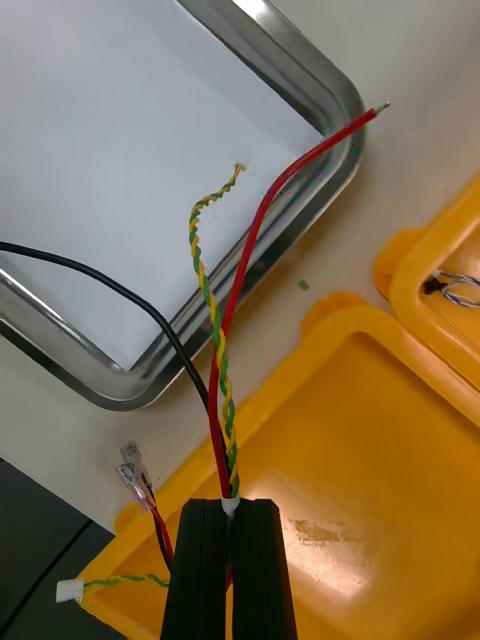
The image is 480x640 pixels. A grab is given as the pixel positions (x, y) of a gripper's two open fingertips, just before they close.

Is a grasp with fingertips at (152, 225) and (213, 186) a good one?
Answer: No

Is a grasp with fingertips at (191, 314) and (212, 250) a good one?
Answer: Yes

